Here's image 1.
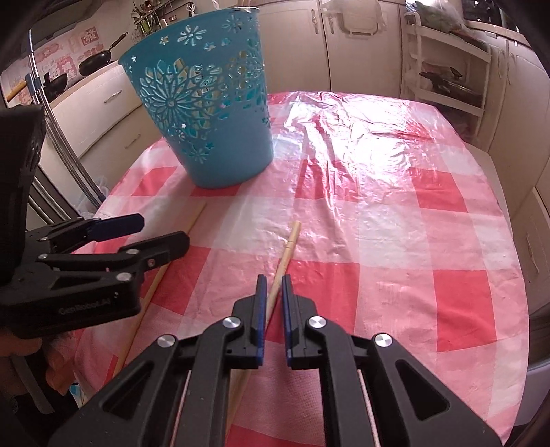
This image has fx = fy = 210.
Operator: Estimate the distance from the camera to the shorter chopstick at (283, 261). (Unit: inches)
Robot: 5.5 inches
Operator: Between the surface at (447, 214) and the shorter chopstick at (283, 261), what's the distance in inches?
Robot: 5.7 inches
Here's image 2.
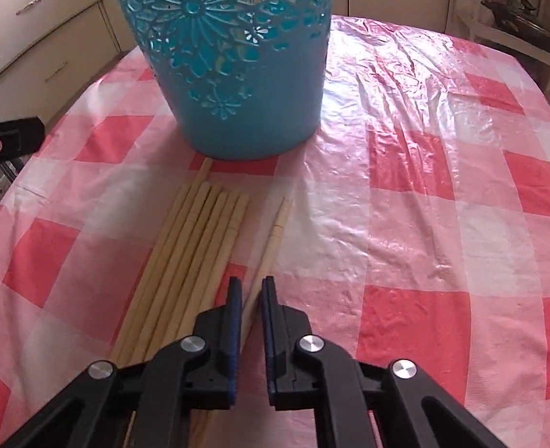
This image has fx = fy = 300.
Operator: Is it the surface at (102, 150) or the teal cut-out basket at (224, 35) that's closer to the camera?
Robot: The teal cut-out basket at (224, 35)
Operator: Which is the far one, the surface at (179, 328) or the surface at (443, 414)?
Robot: The surface at (179, 328)
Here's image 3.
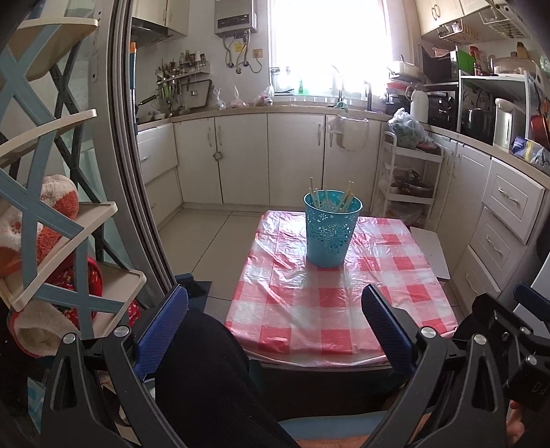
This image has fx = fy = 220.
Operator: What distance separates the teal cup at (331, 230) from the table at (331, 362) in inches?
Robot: 10.6 inches
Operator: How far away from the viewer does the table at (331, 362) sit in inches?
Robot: 12.1 inches
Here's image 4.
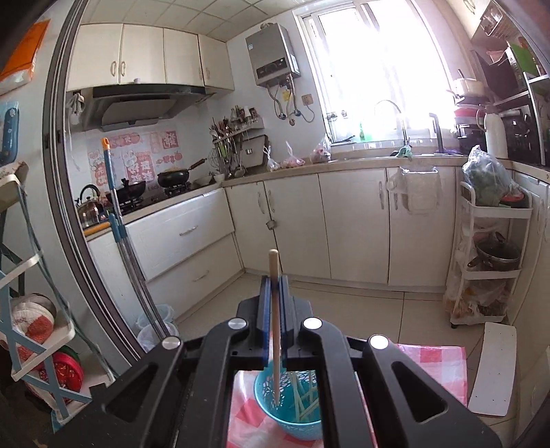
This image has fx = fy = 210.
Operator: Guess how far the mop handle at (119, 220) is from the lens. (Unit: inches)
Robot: 19.3 inches
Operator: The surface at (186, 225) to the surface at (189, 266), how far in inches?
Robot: 10.5 inches
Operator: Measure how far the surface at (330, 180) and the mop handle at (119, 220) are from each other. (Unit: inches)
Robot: 38.5 inches
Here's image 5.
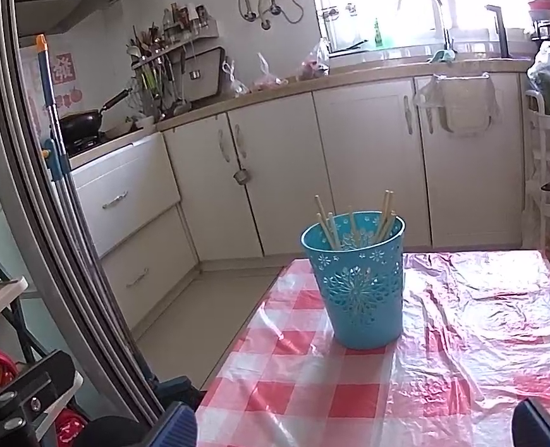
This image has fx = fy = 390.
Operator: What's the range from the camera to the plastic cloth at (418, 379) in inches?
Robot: 16.6 inches
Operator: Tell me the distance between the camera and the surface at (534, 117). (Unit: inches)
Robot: 37.1 inches
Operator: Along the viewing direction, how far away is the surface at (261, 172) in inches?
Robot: 63.4 inches
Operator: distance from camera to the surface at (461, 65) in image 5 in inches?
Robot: 44.8 inches
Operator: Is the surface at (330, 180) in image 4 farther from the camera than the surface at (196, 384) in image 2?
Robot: Yes
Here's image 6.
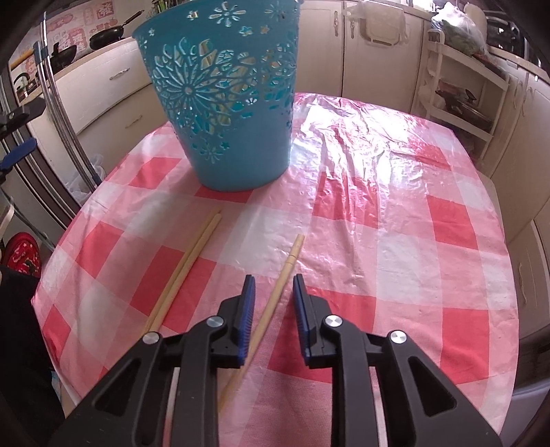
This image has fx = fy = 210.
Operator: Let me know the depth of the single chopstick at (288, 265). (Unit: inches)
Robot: 5.5 inches
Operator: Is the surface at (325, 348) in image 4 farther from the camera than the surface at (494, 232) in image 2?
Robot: No
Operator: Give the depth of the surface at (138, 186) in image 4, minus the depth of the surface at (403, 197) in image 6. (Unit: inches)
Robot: 37.6 inches
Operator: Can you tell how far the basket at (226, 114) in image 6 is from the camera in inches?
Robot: 4.8 inches
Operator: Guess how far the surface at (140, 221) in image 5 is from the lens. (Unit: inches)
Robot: 61.5 inches
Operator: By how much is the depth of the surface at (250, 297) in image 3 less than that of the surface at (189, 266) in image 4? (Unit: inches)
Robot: 33.1 inches
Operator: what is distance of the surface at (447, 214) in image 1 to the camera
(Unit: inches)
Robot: 5.3 inches
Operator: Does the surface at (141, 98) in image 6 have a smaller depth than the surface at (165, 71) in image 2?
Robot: No
